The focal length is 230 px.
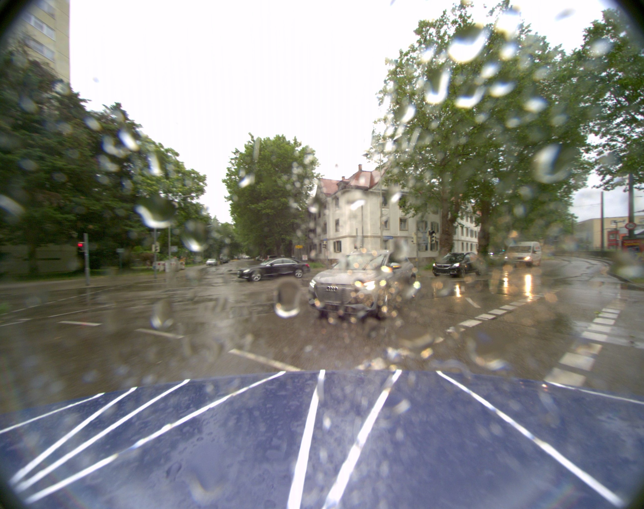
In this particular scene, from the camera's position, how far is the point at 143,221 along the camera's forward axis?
22.5 m

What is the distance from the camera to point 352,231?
29208mm

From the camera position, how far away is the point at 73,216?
16937mm

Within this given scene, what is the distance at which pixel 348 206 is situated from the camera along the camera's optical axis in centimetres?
2913

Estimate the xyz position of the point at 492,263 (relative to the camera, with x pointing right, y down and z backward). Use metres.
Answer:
(17.40, 0.62, -23.31)

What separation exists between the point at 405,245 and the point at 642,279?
21678 millimetres

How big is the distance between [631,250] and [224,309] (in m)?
27.9

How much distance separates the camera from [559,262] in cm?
2912

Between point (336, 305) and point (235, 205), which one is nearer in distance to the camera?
point (336, 305)

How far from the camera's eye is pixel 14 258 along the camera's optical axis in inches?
818

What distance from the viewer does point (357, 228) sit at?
96.6 feet

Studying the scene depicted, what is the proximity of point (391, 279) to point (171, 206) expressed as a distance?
3592 centimetres

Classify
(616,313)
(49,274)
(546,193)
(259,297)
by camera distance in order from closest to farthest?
(616,313) < (259,297) < (546,193) < (49,274)

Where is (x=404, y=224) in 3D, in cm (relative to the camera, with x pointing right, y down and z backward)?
(1246, -508, -3479)

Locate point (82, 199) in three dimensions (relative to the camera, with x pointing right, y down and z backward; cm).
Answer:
(-1915, -455, -1800)

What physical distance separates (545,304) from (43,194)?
2891cm

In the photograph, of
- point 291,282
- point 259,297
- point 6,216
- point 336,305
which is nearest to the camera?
point 336,305

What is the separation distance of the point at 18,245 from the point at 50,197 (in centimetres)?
1106

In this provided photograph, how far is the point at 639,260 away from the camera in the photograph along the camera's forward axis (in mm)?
16419

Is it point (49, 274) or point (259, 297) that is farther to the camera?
point (49, 274)

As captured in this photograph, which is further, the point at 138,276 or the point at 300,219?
the point at 300,219

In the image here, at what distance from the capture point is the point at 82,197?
59.9ft

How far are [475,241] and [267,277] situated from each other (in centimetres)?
5189
